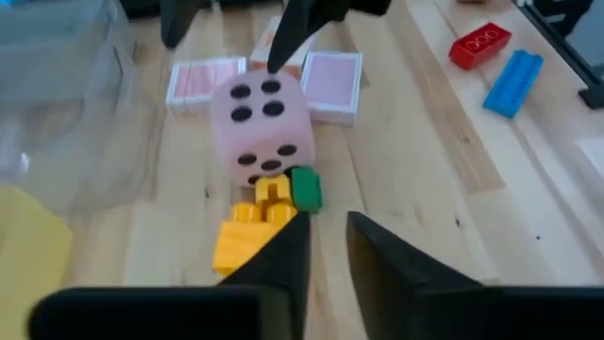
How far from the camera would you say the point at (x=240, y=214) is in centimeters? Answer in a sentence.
I'd estimate 25.4 cm.

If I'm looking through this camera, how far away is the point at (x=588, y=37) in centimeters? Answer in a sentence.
Its depth is about 56.7 cm.

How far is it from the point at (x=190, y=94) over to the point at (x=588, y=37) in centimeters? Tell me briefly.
About 71.7 cm, straight-line.

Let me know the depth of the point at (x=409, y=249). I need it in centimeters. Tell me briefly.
Approximately 7.5 cm.

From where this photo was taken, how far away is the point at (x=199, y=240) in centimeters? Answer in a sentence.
That's 27.5 cm.

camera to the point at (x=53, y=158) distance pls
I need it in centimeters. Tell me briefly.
About 33.6 cm.

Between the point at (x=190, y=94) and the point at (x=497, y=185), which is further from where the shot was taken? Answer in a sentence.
My answer is the point at (x=190, y=94).

